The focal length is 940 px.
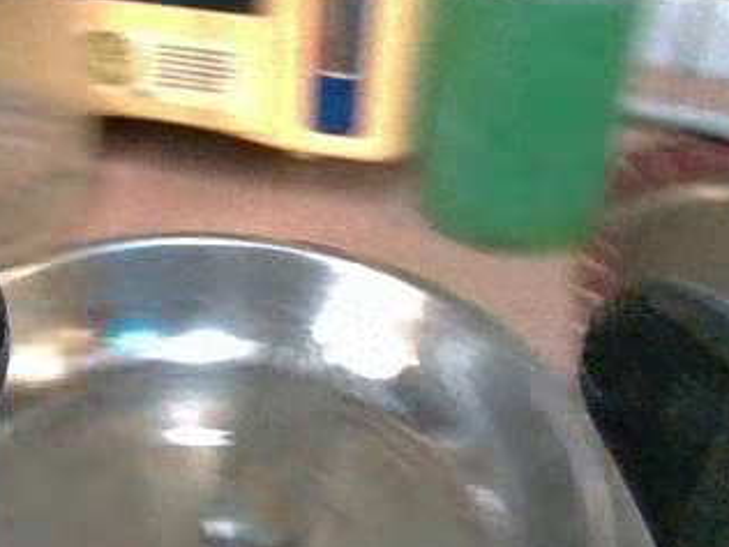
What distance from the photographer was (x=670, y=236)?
0.364 m

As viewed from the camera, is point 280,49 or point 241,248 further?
point 280,49

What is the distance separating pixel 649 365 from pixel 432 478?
122 millimetres

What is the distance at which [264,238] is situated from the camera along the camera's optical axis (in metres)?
0.236

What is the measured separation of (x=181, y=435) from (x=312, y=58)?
0.127 meters

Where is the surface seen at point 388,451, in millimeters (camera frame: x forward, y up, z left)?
(217, -41, -5)

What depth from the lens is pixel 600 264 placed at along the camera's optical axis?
30.8 centimetres

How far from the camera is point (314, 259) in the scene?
9.18 inches

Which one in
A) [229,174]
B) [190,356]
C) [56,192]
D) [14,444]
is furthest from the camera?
[229,174]

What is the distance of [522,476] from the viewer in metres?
0.196

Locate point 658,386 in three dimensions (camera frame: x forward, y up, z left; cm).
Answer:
(9.2, -1.1, -2.7)

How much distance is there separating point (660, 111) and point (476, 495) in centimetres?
23.6

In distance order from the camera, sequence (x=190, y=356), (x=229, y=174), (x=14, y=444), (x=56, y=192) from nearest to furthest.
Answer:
(x=14, y=444), (x=190, y=356), (x=56, y=192), (x=229, y=174)

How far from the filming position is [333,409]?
22.5 centimetres

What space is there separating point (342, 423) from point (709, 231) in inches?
8.22

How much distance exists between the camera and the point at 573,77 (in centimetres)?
27.3

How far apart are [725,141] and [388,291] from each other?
215mm

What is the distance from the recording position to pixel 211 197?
1.031ft

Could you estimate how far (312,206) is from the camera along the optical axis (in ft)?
1.037

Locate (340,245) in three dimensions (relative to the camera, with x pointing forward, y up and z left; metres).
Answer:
(0.299, 0.009, 0.008)

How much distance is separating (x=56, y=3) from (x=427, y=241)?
13.8 cm

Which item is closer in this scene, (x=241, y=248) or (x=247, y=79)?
(x=241, y=248)

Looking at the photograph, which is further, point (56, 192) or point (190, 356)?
point (56, 192)
